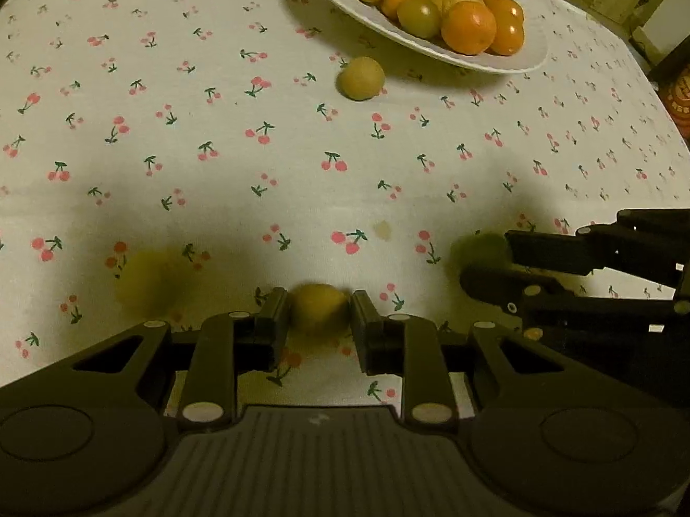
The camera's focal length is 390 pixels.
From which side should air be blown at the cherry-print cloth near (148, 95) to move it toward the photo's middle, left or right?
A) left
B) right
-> A) left
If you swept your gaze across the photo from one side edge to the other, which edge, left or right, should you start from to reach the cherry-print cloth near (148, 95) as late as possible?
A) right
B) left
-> A) right
